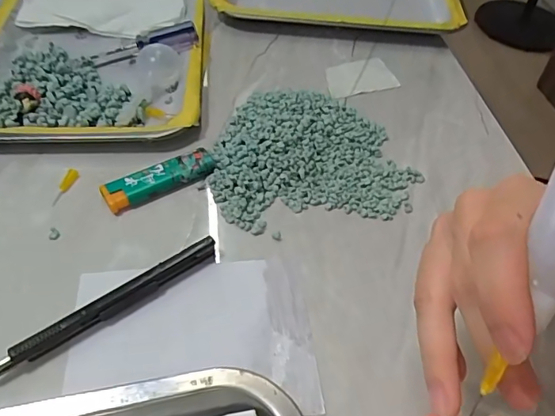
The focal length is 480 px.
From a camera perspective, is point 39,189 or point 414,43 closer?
point 39,189

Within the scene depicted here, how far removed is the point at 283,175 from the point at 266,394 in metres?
0.161

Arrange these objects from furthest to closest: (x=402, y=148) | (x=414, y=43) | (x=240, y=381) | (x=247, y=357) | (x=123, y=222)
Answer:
(x=414, y=43) > (x=402, y=148) > (x=123, y=222) > (x=247, y=357) > (x=240, y=381)

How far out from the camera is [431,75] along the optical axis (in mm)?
469

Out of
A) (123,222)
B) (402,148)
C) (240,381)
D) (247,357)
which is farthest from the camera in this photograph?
(402,148)

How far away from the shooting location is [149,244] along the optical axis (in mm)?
313

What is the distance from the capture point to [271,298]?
11.46 inches

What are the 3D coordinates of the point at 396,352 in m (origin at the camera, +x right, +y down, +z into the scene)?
(0.067, 0.082, 0.272)

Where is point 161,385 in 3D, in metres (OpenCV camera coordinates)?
(-0.056, 0.086, 0.232)

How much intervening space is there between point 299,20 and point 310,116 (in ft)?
0.510

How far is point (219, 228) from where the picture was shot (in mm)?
324

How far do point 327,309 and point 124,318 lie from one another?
11.9 centimetres

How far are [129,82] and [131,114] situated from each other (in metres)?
0.049

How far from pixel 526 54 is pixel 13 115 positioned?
242.4 centimetres

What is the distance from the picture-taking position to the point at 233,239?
12.47 inches

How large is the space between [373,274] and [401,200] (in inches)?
2.69

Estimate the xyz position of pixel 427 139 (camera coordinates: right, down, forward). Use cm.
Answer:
(12.4, -5.7, 40.0)

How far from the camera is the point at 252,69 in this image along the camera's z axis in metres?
0.456

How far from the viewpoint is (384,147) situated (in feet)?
1.276

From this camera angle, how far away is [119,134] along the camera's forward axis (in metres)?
0.359

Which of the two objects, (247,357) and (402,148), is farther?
(402,148)

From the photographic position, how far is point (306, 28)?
0.489 metres

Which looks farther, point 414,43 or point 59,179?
point 414,43
